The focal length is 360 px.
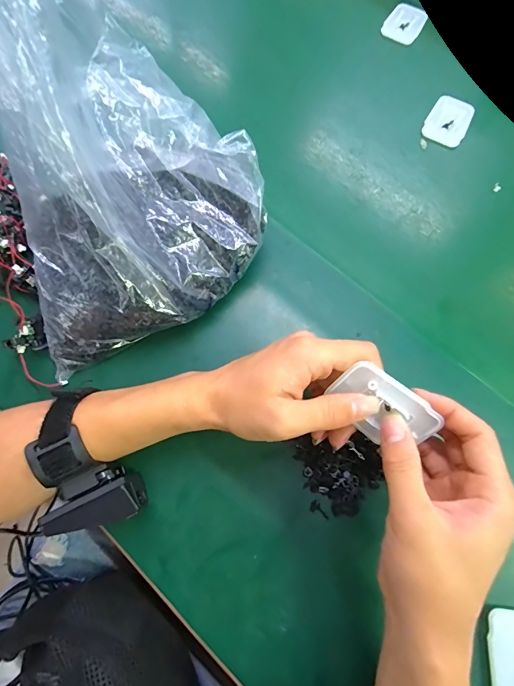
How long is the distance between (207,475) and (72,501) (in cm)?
9.7

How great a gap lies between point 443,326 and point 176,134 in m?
0.281

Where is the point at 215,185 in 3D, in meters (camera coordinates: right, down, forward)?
(-0.035, -0.132, 0.301)

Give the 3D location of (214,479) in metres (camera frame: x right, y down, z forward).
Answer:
(-0.034, 0.109, 0.288)

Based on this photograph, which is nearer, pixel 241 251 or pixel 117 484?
pixel 117 484

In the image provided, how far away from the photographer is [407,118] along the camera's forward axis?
0.409m

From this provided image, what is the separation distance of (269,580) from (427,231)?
1.131 feet

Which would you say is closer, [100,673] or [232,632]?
[232,632]

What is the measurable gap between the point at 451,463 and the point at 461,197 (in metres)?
0.290

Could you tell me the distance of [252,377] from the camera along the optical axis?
0.226 metres

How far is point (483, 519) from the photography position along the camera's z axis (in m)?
0.187

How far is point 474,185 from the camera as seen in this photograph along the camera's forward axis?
38.7 centimetres

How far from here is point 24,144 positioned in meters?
0.220

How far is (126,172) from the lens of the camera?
0.277 meters

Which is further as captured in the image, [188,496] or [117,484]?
[188,496]

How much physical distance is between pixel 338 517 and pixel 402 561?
95 mm

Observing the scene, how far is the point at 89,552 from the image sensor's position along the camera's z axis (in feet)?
1.338

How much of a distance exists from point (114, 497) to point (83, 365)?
0.386ft

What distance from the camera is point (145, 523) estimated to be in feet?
0.921

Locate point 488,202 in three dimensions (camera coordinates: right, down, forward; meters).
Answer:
(0.245, -0.148, 0.380)

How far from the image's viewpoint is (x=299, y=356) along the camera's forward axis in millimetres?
217
